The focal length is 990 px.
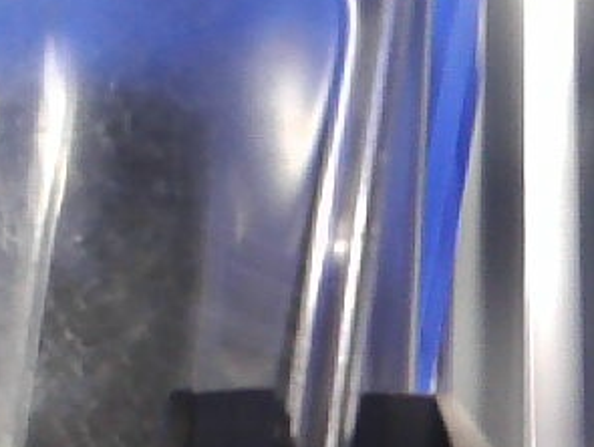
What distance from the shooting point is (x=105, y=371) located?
8.13 inches

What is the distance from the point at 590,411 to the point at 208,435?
118 millimetres

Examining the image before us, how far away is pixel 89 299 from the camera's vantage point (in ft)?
0.695

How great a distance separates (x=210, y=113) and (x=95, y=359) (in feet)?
0.196

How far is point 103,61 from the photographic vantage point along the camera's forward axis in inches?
9.08

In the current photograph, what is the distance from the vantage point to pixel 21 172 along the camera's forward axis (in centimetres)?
22.2

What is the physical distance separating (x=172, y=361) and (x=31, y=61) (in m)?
0.080

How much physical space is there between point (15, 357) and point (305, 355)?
0.198 ft

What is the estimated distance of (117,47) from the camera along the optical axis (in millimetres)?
232

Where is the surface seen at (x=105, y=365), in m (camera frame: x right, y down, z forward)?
(-0.039, 0.029, 0.207)

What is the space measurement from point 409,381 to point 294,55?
0.081 metres

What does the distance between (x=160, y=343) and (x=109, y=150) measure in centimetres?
4.6

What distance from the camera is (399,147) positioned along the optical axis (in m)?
0.211

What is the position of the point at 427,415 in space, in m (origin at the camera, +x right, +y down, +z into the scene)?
(0.014, 0.021, 0.110)

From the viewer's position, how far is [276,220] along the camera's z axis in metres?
0.215

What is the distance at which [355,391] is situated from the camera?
193mm

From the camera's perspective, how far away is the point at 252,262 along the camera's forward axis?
21.2 centimetres

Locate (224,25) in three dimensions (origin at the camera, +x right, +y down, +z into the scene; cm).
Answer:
(-1.7, -4.6, 23.1)
